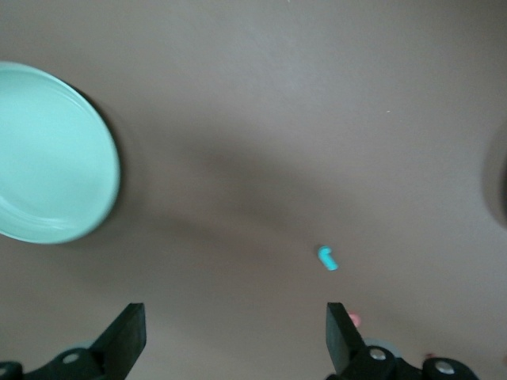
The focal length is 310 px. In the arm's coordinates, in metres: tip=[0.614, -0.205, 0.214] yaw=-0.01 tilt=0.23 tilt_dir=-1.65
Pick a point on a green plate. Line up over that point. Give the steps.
Green plate: pixel (59, 154)
Spot straight below the gripper: (249, 187)
Offset right in the picture ≈ -0.223 m
Offset up in the picture ≈ 0.046 m
Picture right, in the arm's axes = (cos(yaw), sin(yaw)) = (cos(-0.01), sin(-0.01)) = (1.000, -0.010)
Picture up, in the arm's axes = (-sin(yaw), cos(yaw)) = (0.010, 1.000)
Move = offset right · picture right + offset up · picture up = -0.223 · (1.000, -0.010) + 0.046 · (0.010, 1.000) = (-0.223, 0.048) m
Goal = tip + move = (0.614, -0.205) + (-0.223, 0.048) = (0.391, -0.157) m
Distance to move = √((-0.223)² + 0.048²) = 0.228 m
Lined up before the move (within 0.02 m)? 0.228 ≥ 0.02, so no
